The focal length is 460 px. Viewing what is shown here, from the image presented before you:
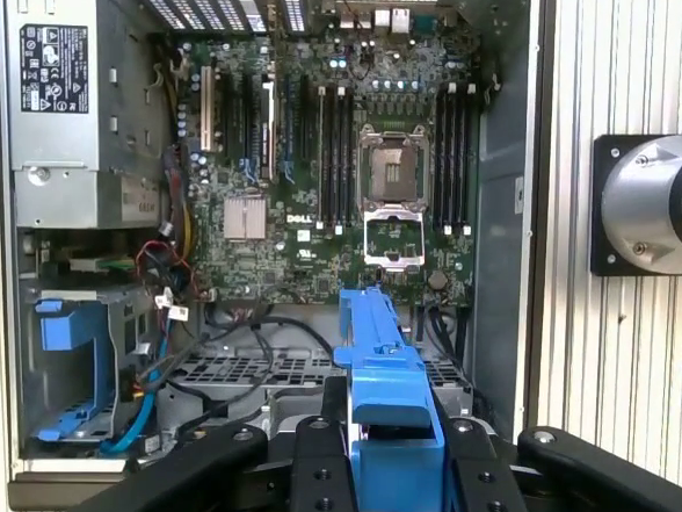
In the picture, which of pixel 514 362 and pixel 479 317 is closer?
pixel 514 362

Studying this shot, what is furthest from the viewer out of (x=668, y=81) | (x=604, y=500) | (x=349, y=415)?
(x=668, y=81)

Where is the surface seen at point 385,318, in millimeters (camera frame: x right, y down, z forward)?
(18, 26, 189)

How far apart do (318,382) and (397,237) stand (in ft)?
0.577

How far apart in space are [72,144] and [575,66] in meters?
0.516

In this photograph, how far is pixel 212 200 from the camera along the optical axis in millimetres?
500

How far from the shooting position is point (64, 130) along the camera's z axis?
13.69 inches

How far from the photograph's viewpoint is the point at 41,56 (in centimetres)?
34.3

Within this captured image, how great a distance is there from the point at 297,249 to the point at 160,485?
420 millimetres

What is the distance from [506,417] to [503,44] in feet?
1.106

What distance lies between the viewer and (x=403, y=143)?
1.626ft

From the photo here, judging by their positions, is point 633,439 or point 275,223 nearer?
point 275,223

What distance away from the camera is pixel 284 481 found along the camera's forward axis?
105 mm

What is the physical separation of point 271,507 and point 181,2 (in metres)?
0.445

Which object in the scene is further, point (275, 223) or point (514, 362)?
point (275, 223)

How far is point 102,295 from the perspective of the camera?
38.0 cm

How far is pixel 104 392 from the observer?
1.387 feet

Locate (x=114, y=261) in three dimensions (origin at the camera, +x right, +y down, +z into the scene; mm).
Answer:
(-216, 6, 435)

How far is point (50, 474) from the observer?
36.2 cm

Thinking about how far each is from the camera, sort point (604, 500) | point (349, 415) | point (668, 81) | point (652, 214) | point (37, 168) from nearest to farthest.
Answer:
point (604, 500), point (349, 415), point (37, 168), point (652, 214), point (668, 81)

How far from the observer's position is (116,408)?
1.244ft

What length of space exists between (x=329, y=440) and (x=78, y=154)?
33.6 cm

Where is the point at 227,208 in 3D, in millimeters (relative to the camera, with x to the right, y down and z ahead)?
(-122, -51, 495)
